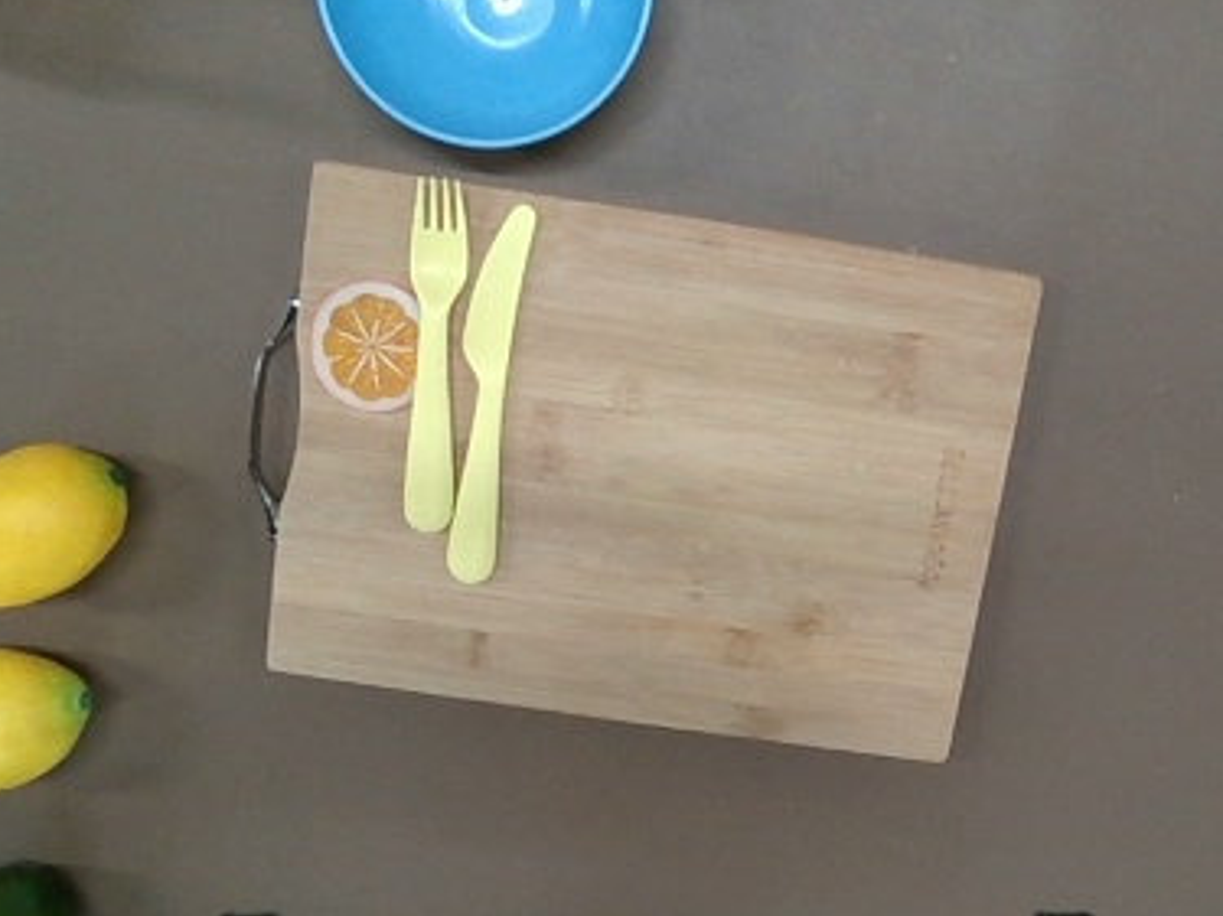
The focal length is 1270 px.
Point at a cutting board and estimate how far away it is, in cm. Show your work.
Location: (754, 418)
Edge pixels: (302, 415), (992, 522)
Span in pixels = √((992 − 302)² + (522 − 415)²) = 698 px
Physical span ≈ 32.0 cm
Distance = focal length × physical span ÷ span in pixels = 1270 × 32.0 ÷ 698 = 58.2 cm
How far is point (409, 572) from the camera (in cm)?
58.5
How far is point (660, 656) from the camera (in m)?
0.599
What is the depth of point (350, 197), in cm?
55.3
